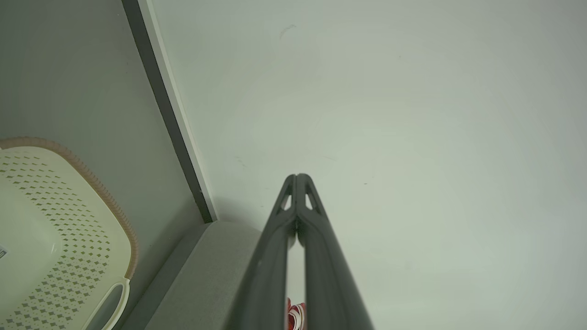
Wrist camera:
point column 92, row 27 z distance from camera: 0.408 m.
point column 473, row 118 depth (from camera): 0.468 m.
spatial distance point column 198, row 240 to point column 473, row 118: 0.764 m.
